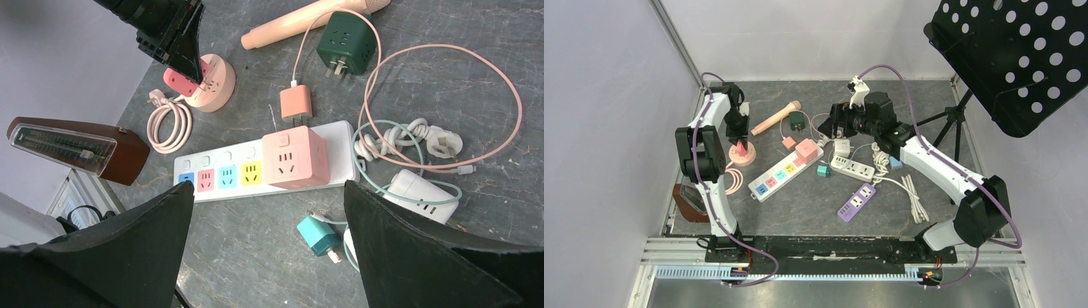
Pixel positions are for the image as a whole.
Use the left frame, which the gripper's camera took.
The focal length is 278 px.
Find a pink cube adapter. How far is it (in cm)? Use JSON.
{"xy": [295, 156], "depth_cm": 30.2}
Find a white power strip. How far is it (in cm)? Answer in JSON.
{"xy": [211, 174], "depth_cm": 43.1}
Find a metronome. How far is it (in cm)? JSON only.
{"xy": [77, 149], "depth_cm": 47.9}
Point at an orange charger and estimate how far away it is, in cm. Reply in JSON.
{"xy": [295, 103], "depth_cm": 38.9}
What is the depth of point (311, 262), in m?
0.358
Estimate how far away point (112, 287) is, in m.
0.074
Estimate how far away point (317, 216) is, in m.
0.311
